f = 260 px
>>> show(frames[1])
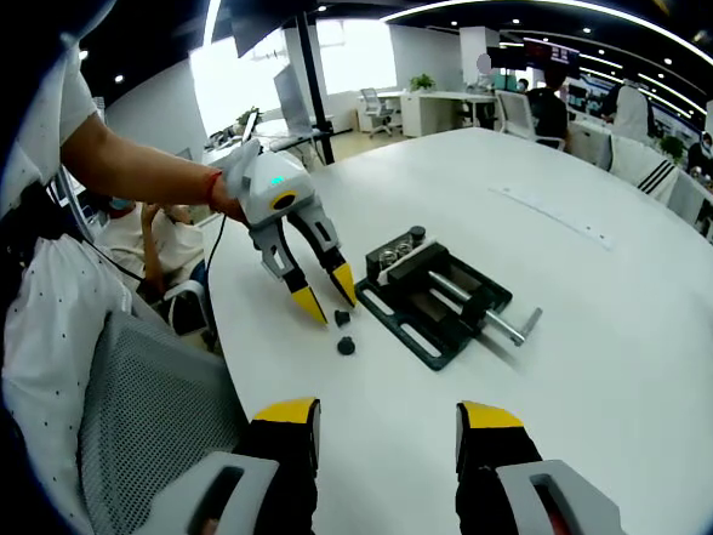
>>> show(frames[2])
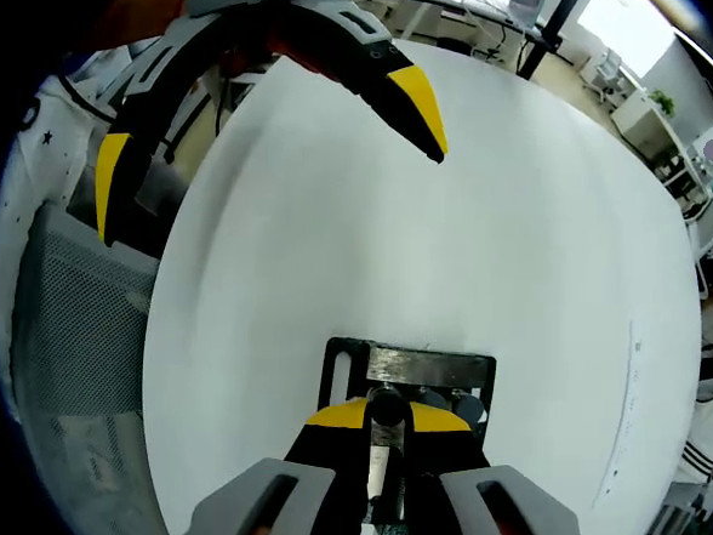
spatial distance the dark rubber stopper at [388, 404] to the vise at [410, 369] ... 0.037 m
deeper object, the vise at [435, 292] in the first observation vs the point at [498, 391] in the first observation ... The vise at [435, 292] in the first observation
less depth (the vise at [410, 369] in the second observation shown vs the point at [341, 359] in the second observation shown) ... The vise at [410, 369] in the second observation shown
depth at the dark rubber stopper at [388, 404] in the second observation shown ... 0.110 m
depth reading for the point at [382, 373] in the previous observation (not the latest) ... 0.236 m
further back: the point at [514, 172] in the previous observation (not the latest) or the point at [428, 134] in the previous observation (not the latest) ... The point at [428, 134] in the previous observation (not the latest)
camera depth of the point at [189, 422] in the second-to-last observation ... 0.182 m
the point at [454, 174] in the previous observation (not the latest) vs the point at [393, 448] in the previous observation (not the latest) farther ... The point at [454, 174] in the previous observation (not the latest)
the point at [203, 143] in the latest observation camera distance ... 1.129 m
